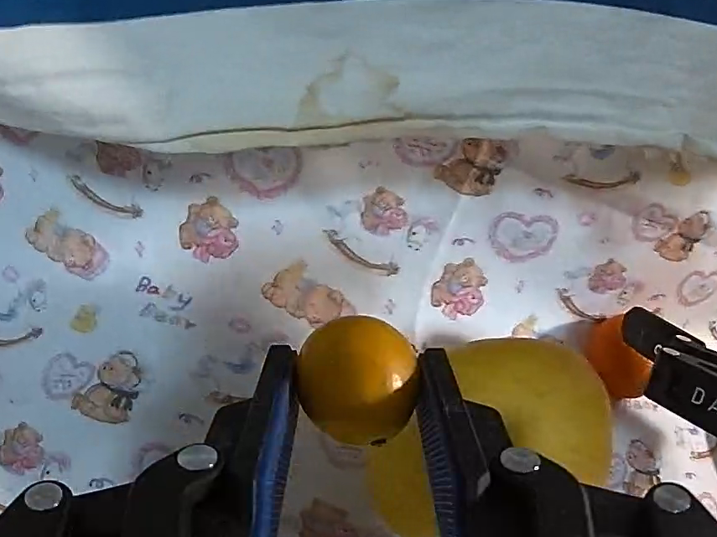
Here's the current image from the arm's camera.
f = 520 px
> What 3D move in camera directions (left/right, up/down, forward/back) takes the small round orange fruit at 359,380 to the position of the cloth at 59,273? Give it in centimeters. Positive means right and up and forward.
-15.5, 0.8, 13.4
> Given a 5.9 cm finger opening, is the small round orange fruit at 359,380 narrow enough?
yes
